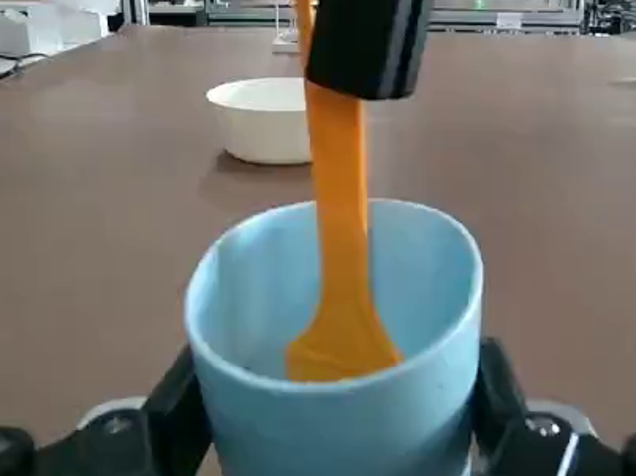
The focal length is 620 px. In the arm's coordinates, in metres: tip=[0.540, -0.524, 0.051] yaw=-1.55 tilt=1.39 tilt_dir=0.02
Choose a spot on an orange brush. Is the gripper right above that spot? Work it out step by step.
Orange brush: pixel (337, 230)
Going straight down, the gripper lands at: (349, 359)
Offset right in the image ≈ -0.002 m
Offset up in the image ≈ 0.000 m
Image right, in the arm's axes = (cos(yaw), sin(yaw)) = (cos(-1.55), sin(-1.55)) = (0.021, -1.000)
Image up, in the arm's axes = (-sin(yaw), cos(yaw)) = (1.000, 0.021)
Move = offset right × image right + offset up × image up = -0.002 × (0.021, -1.000) + 0.000 × (1.000, 0.021) = (0.000, 0.002) m
Target = tip + move = (0.540, -0.524) + (0.000, 0.002) = (0.540, -0.522) m
Length of the move = √(0.000² + 0.002²) = 0.002 m
Lined up (within 0.02 m)? 0.002 < 0.02, so yes
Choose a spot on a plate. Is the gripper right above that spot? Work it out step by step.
Plate: pixel (263, 117)
Going straight down, the gripper lands at: (349, 359)
Offset right in the image ≈ -0.081 m
Offset up in the image ≈ 0.296 m
Image right, in the arm's axes = (cos(yaw), sin(yaw)) = (cos(-1.55), sin(-1.55)) = (0.021, -1.000)
Image up, in the arm's axes = (-sin(yaw), cos(yaw)) = (1.000, 0.021)
Move = offset right × image right + offset up × image up = -0.081 × (0.021, -1.000) + 0.296 × (1.000, 0.021) = (0.294, 0.087) m
Target = tip + move = (0.540, -0.524) + (0.294, 0.087) = (0.834, -0.437) m
Length of the move = √(0.294² + 0.087²) = 0.307 m
Lined up (within 0.02 m)? 0.307 ≥ 0.02, so no
